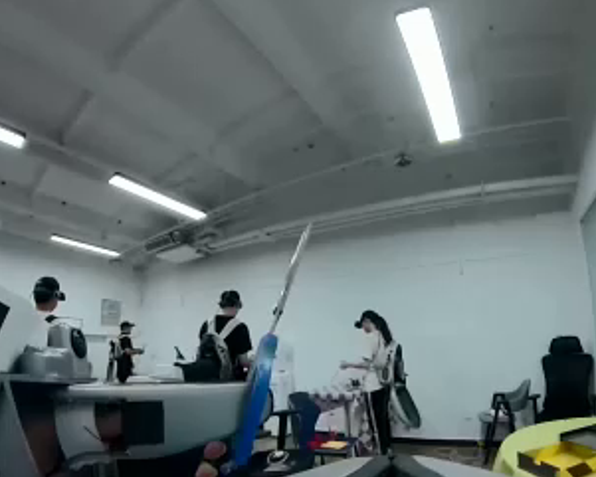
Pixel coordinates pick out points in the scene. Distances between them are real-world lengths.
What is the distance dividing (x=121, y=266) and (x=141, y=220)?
6.453 ft

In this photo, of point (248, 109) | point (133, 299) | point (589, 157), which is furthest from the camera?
point (133, 299)

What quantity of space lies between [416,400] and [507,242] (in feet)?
7.096

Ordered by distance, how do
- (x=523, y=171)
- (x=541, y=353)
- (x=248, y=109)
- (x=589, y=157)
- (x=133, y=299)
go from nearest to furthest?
(x=589, y=157)
(x=541, y=353)
(x=523, y=171)
(x=248, y=109)
(x=133, y=299)

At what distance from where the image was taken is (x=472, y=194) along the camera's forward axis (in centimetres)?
279.4

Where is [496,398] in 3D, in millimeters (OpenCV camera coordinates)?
(2004, 1646, 2325)

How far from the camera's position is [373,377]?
2.671 m

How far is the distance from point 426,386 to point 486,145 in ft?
9.280

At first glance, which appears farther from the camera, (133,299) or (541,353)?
(133,299)

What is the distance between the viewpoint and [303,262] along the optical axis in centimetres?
451.1

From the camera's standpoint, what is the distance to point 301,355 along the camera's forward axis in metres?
4.030

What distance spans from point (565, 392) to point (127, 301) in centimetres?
807.5

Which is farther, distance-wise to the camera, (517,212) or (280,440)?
(517,212)

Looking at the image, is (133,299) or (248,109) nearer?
(248,109)

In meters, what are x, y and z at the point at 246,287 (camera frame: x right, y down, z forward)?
(-0.838, 0.768, 4.890)

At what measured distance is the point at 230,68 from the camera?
10.132 ft

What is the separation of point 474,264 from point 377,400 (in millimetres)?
1902

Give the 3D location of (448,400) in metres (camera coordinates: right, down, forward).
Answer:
(1.589, 1.775, 2.651)

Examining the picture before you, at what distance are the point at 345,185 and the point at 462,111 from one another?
185.3 cm

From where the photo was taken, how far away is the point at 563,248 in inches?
94.35

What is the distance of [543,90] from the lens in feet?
7.599

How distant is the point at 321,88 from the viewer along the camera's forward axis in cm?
312.3

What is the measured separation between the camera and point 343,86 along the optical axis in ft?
10.200
